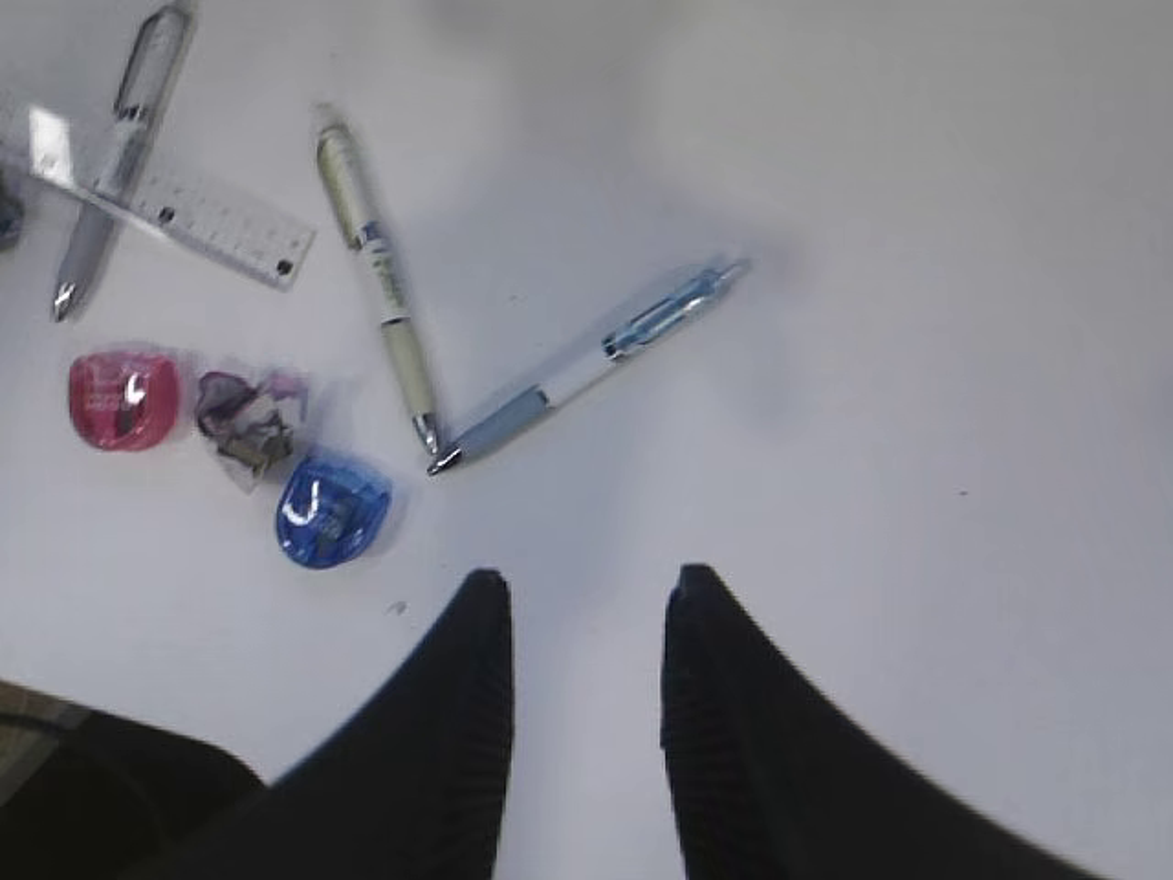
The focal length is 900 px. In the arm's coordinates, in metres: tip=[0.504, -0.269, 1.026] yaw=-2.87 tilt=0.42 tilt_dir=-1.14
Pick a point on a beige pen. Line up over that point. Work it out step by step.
Beige pen: at (339, 165)
Going straight down, the gripper lands at: (612, 460)
Offset right in the image ~ -0.108 m
Offset up in the image ~ 0.118 m
Image right, in the arm's axes = (cos(yaw), sin(yaw)) = (cos(-2.87), sin(-2.87)) = (-0.963, -0.268)
Image up, in the arm's axes = (-sin(yaw), cos(yaw)) = (0.268, -0.963)
Move = offset right * image right + offset up * image up = -0.108 * (-0.963, -0.268) + 0.118 * (0.268, -0.963) = (0.136, -0.085) m
Goal = tip + move = (0.504, -0.269) + (0.136, -0.085) = (0.640, -0.354) m
Distance to move = sqrt(0.136**2 + (-0.085)**2) = 0.160 m
Already lined up (within 0.02 m)? 0.160 >= 0.02, so no
